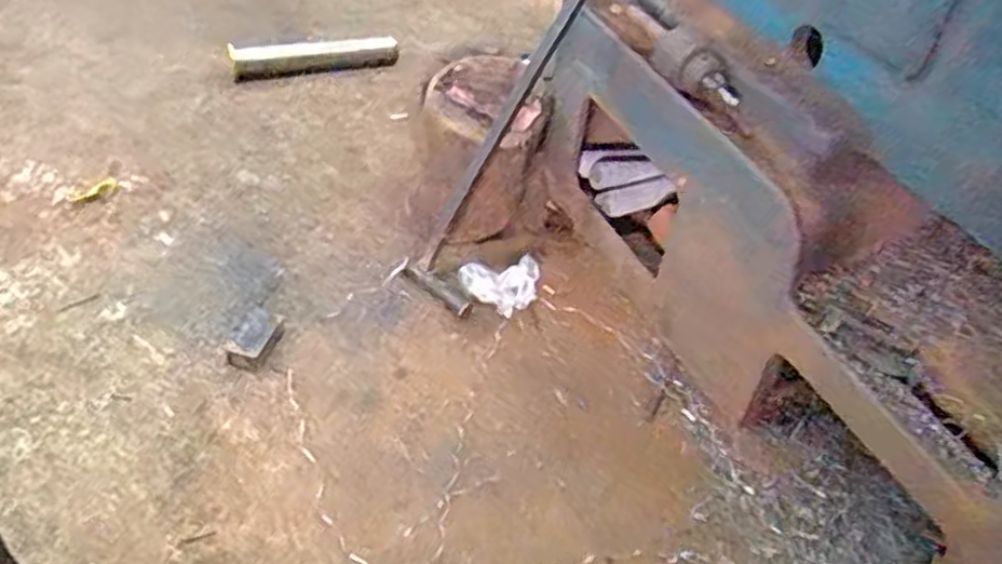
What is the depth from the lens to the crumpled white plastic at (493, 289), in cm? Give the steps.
Edge pixels: (457, 276), (540, 276)
Physical size across the view: about 15.1 cm
Size in pixels = 540 - 457 = 83 px
Focal length: about 810 px
Distance = focal length * physical size / size in pixels = 810 * 15.1 / 83 = 147.4 cm
